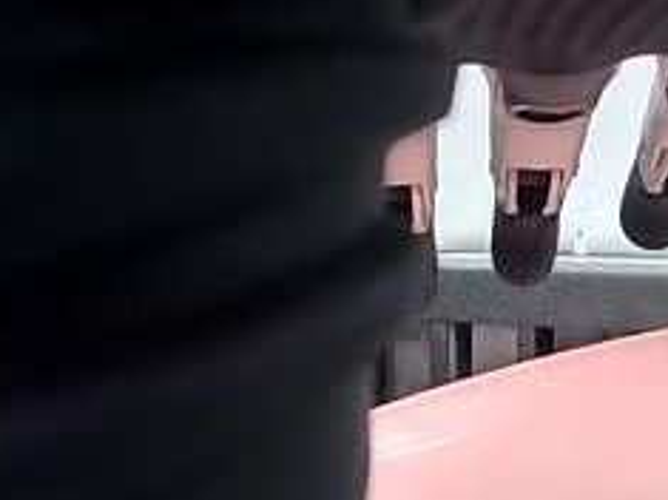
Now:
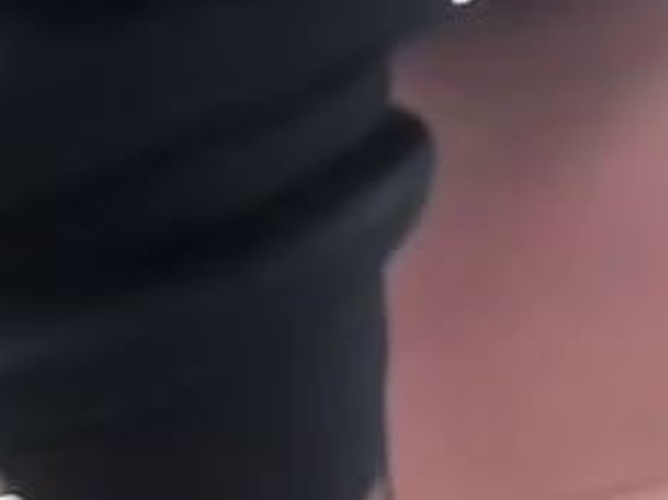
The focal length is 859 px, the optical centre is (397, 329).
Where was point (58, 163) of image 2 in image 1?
on the gripper
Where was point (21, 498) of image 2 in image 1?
on the gripper
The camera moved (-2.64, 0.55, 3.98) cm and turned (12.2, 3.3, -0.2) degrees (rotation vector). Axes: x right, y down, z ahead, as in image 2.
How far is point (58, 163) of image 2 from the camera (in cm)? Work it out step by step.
In image 1: it moves with the camera, so can't triangulate
Estimated depth ≈ 4.7 cm
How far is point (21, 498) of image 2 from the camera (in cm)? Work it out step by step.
In image 1: it moves with the camera, so can't triangulate
Estimated depth ≈ 6.2 cm
